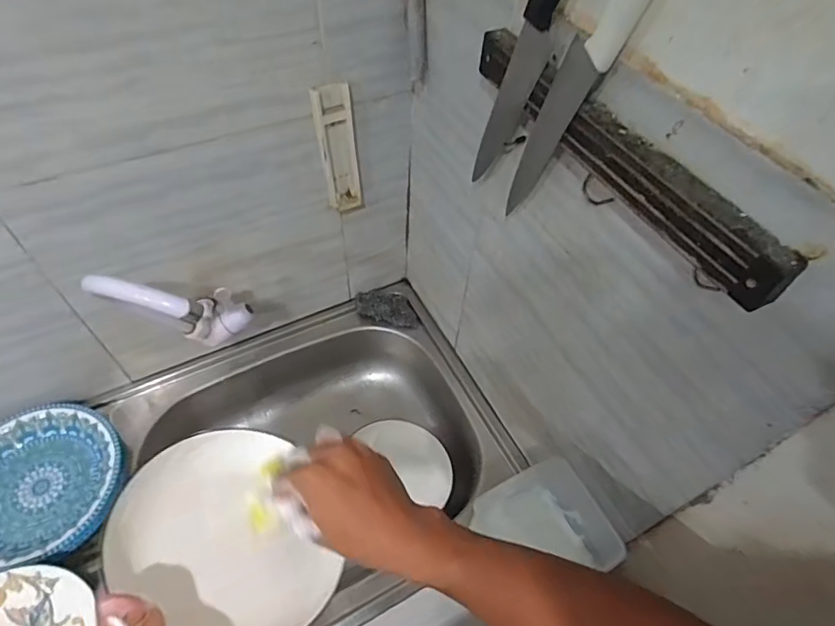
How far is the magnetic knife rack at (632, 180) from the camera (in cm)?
40.1
